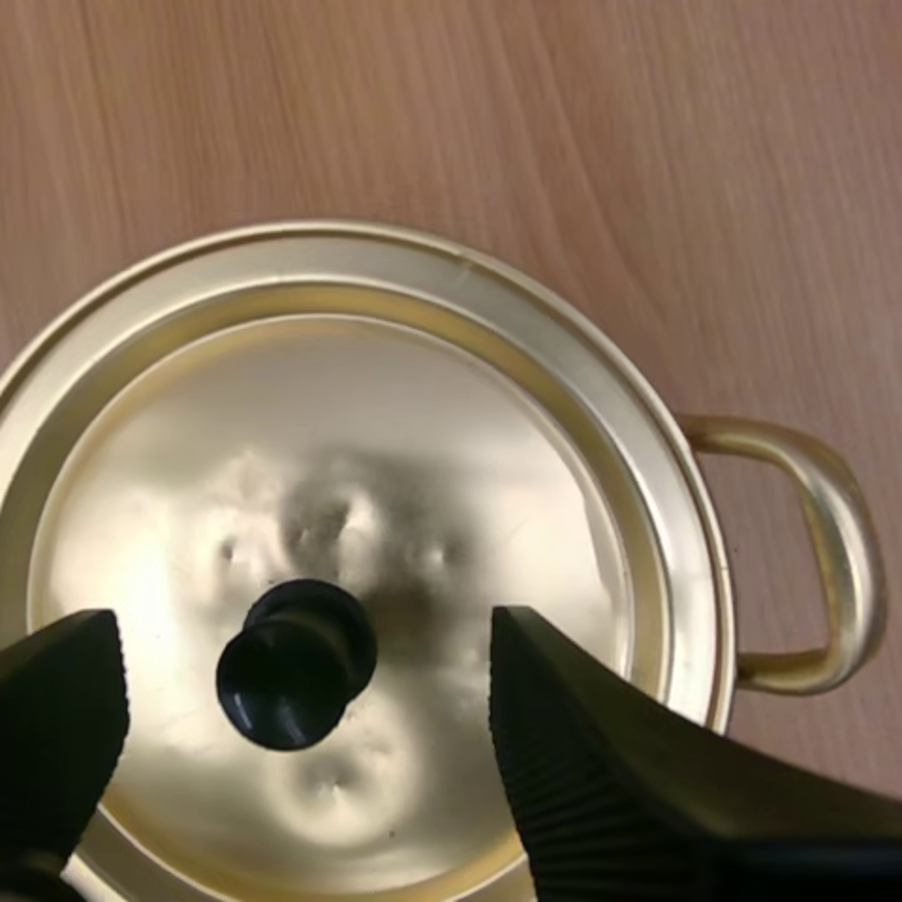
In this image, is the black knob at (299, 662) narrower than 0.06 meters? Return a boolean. True
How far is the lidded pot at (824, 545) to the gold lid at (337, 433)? Best guess: 0.09 meters.
